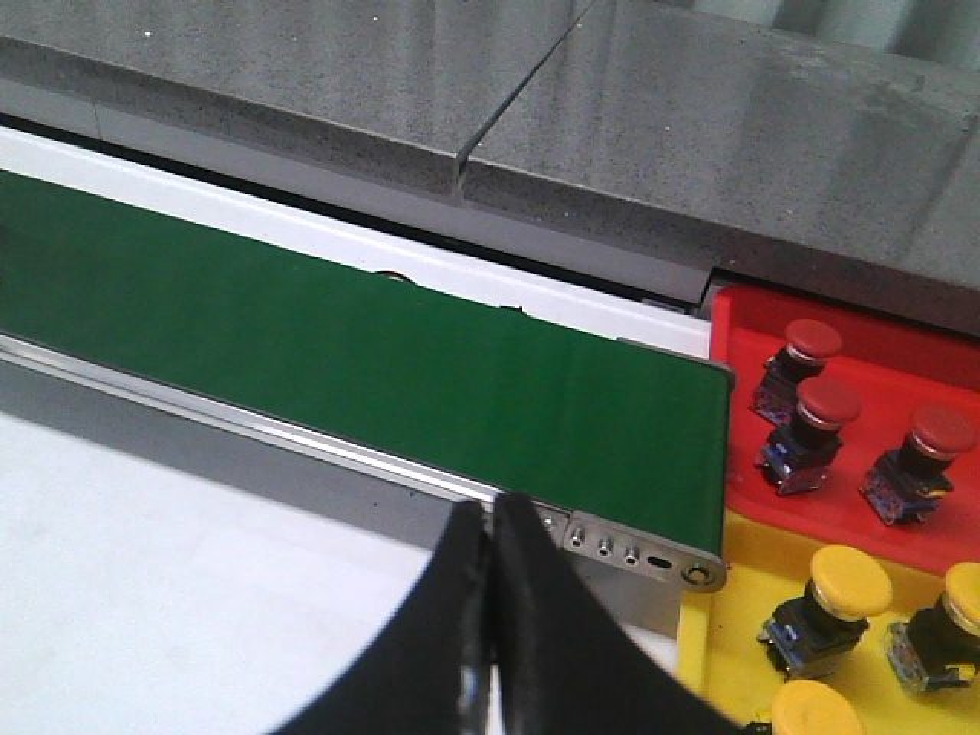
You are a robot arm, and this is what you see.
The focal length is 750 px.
How far away from the viewer does the yellow tray near x=720, y=651 sit?
Options: 88 centimeters | 60 centimeters | 41 centimeters
41 centimeters

Give the up/down error between the gripper's forward axis and the yellow tray near x=720, y=651, measured in the wrist camera view.
Options: up 22 centimeters | down 22 centimeters
down 22 centimeters

You're trying to reach the yellow tray near x=720, y=651. Move left or right?
Options: right | left
right

